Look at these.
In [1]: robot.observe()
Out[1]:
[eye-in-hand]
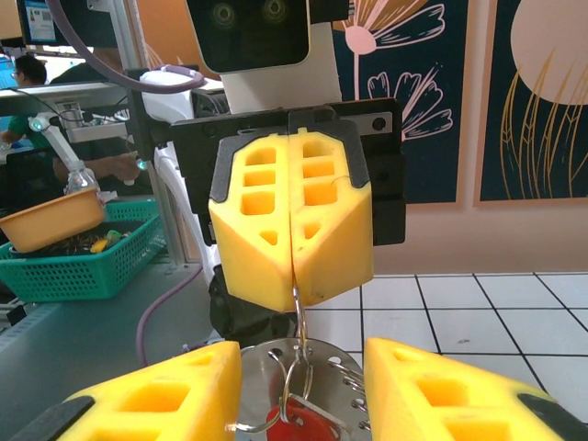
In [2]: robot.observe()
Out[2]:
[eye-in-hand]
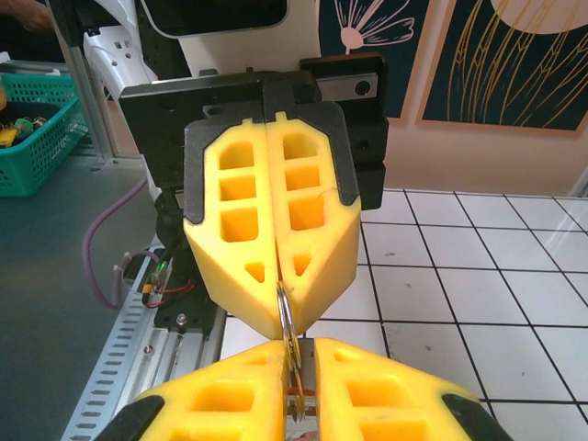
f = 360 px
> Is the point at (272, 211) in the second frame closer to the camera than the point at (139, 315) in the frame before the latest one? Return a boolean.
true
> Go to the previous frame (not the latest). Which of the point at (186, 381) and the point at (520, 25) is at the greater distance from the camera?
the point at (520, 25)
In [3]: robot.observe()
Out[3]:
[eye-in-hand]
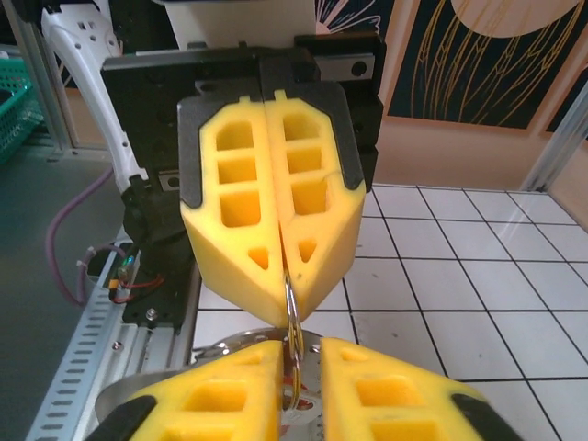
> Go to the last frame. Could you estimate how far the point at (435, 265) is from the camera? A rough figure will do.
approximately 567 millimeters
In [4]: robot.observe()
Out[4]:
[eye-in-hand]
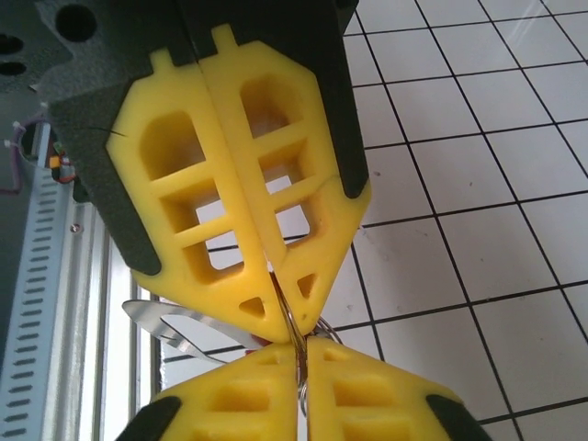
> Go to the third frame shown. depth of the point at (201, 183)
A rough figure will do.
approximately 99 millimeters
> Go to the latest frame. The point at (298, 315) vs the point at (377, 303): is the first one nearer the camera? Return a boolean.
true
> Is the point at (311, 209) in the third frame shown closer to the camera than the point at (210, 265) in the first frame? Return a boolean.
true
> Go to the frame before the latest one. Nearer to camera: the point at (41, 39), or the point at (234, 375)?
the point at (234, 375)
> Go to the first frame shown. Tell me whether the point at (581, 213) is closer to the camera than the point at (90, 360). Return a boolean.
false
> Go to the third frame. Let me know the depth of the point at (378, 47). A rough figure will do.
approximately 139 millimeters
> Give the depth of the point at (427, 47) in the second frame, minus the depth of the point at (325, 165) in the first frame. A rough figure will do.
493 millimeters
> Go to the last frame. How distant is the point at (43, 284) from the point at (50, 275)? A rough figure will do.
approximately 10 millimeters
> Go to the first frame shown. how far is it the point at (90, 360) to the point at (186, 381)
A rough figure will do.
approximately 566 millimeters
